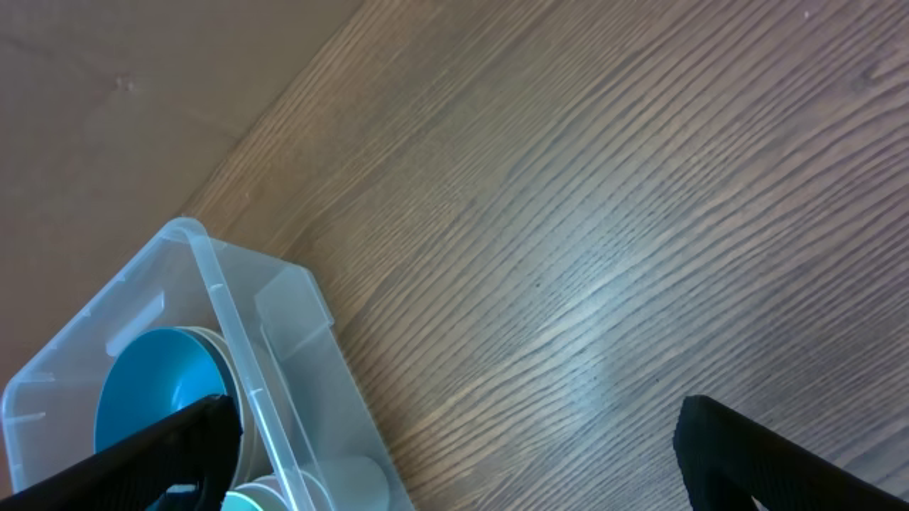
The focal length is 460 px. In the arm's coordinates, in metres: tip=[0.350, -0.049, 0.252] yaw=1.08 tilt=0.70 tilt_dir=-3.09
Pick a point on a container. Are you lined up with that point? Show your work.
Container: at (242, 298)
Where the gripper would land if lowered vertically: (597, 353)
Error right in the picture ~ -0.235 m
Error up in the picture ~ 0.037 m
Picture right, in the arm's axes = (cos(yaw), sin(yaw)) = (cos(1.08), sin(1.08)) = (0.471, 0.882)
Picture up, in the arm's axes = (-sin(yaw), cos(yaw)) = (-0.882, 0.471)
Move = error right * picture right + error up * picture up = -0.235 * (0.471, 0.882) + 0.037 * (-0.882, 0.471) = (-0.143, -0.190) m
Target = tip + move = (0.350, -0.049) + (-0.143, -0.190) = (0.207, -0.239) m
Distance to move = sqrt((-0.143)**2 + (-0.190)**2) = 0.238 m
Lined up (within 0.02 m)? 0.238 >= 0.02, so no
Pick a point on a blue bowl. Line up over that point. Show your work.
Blue bowl: at (168, 371)
Where the gripper would land if lowered vertically: (597, 353)
Error right in the picture ~ -0.383 m
Error up in the picture ~ -0.024 m
Picture right, in the arm's axes = (cos(yaw), sin(yaw)) = (cos(1.08), sin(1.08)) = (0.471, 0.882)
Picture up, in the arm's axes = (-sin(yaw), cos(yaw)) = (-0.882, 0.471)
Move = error right * picture right + error up * picture up = -0.383 * (0.471, 0.882) + (-0.024) * (-0.882, 0.471) = (-0.159, -0.349) m
Target = tip + move = (0.350, -0.049) + (-0.159, -0.349) = (0.191, -0.398) m
Distance to move = sqrt((-0.159)**2 + (-0.349)**2) = 0.384 m
Lined up to begin with (within 0.02 m)? 0.384 >= 0.02, so no
